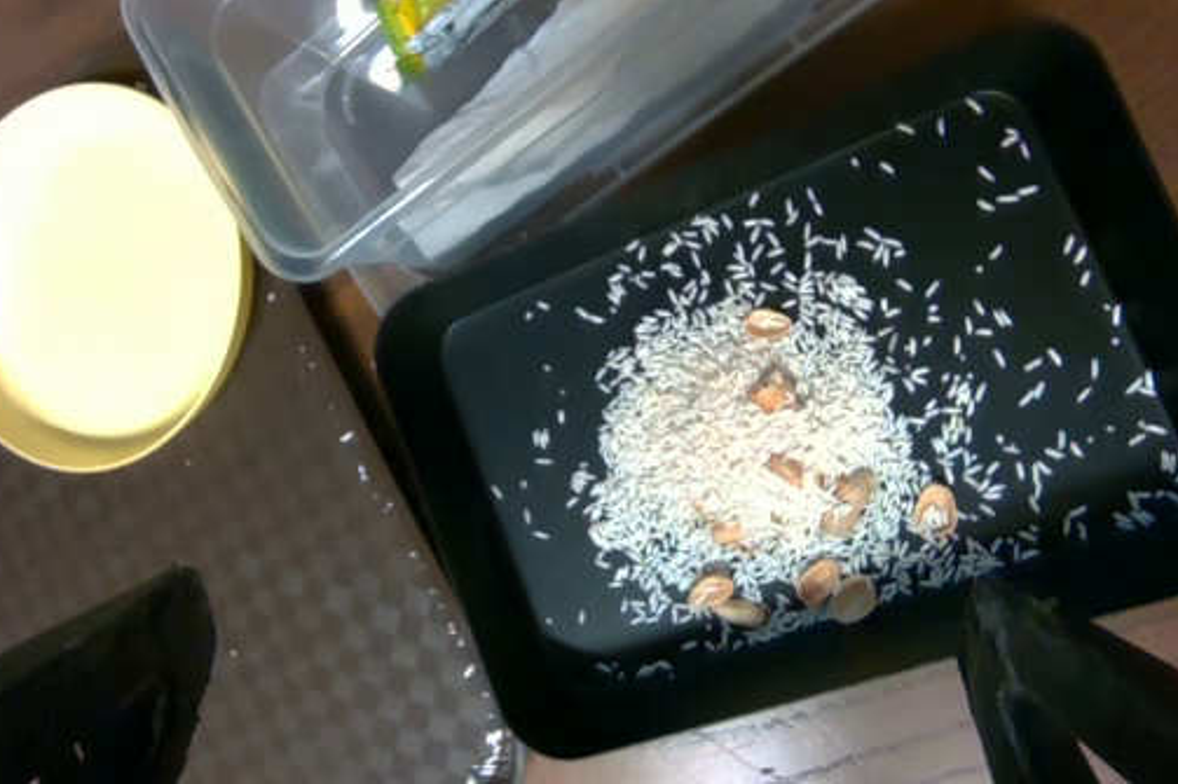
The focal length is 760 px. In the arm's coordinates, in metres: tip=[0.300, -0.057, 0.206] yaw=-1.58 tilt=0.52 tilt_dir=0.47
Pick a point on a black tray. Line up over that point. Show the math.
Black tray: pixel (467, 352)
Where the gripper would land: (717, 464)
Gap right in the picture ≈ -0.106 m
Gap up in the picture ≈ 0.045 m
Picture right, in the arm's axes = (cos(yaw), sin(yaw)) = (cos(-1.58), sin(-1.58)) = (-0.009, -1.000)
Picture up, in the arm's axes = (-sin(yaw), cos(yaw)) = (1.000, -0.009)
Move = gap right × picture right + gap up × picture up = -0.106 × (-0.009, -1.000) + 0.045 × (1.000, -0.009) = (0.046, 0.106) m
Target = tip + move = (0.300, -0.057) + (0.046, 0.106) = (0.346, 0.049) m
Length of the move = √(0.046² + 0.106²) = 0.116 m
Lined up before the move (within 0.02 m)? 0.116 ≥ 0.02, so no
